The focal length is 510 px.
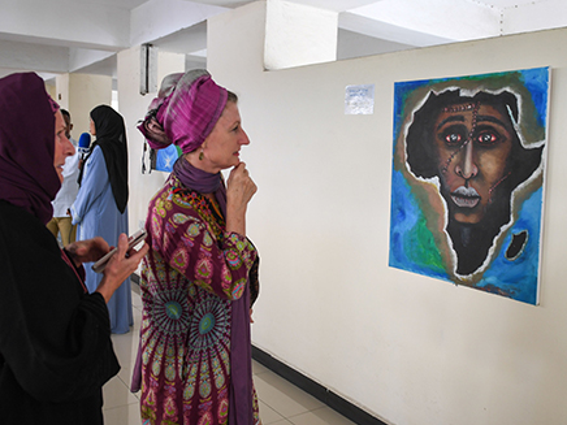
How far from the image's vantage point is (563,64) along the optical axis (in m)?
1.80

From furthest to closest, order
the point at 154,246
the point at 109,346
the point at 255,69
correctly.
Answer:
1. the point at 255,69
2. the point at 154,246
3. the point at 109,346

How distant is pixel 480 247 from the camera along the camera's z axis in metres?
2.09

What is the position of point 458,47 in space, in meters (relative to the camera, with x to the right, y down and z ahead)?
(0.74, -0.69, 2.12)

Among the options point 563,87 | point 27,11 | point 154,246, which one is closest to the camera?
point 154,246

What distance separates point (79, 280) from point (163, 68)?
14.4 ft

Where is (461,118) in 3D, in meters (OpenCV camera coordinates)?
(0.74, -0.39, 2.11)

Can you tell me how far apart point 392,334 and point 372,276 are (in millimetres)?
300

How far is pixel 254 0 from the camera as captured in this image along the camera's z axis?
3.31 meters

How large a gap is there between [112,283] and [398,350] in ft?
5.35

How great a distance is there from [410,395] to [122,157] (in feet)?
8.83

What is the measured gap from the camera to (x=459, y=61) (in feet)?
6.96

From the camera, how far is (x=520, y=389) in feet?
6.51

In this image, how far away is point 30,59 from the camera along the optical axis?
740 cm

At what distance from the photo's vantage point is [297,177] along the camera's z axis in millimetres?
3076

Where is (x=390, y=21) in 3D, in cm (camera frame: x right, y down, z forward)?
(80, -142, 377)

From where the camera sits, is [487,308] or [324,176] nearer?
[487,308]

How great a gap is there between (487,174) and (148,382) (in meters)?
1.46

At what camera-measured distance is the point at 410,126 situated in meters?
2.33

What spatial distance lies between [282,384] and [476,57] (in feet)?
7.23

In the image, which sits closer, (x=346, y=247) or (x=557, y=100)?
(x=557, y=100)

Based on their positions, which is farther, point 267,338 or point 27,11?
point 27,11

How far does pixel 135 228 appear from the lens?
5.49 meters
